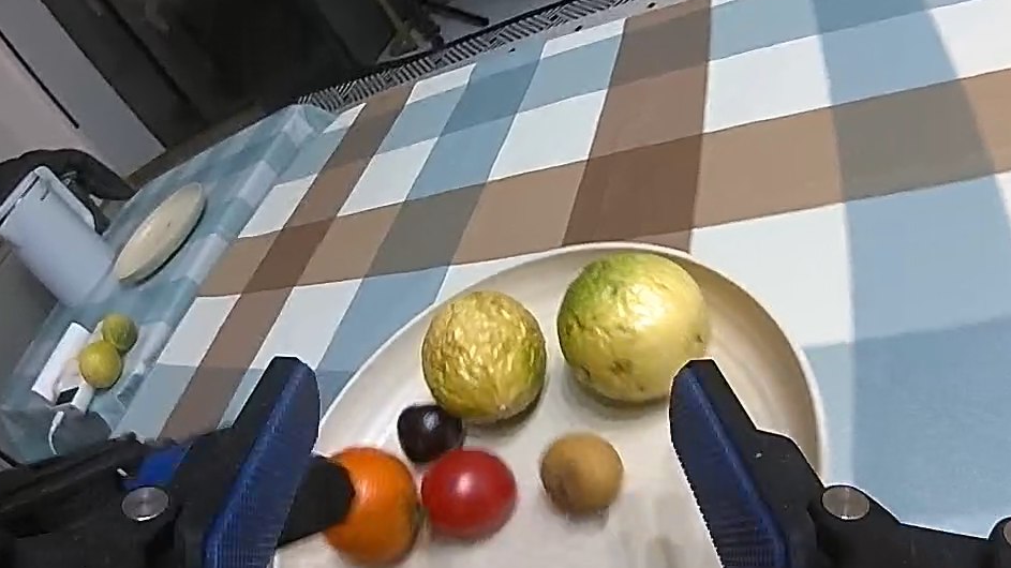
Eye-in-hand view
Q: Someone faces the lens and wants the white jug located at (56, 244). Starting from the dark plum located at (428, 430), which way should they reach, their left or right?
A: Right.
Q: From the camera's viewpoint, on which side of the dark plum located at (428, 430) is the white jug located at (56, 244) not located: left or right?
A: Right.
Q: First claim: the green-yellow fruit located at (632, 326) is not nearer the camera than the white jug located at (56, 244). Second claim: the white jug located at (56, 244) is not nearer the camera than the green-yellow fruit located at (632, 326). Which is accurate, the first claim or the second claim?
A: The second claim.
Q: Which way must the camera pan, right or left, for the small plate located at (158, 233) to arrive at the middle of the frame?
A: Left.
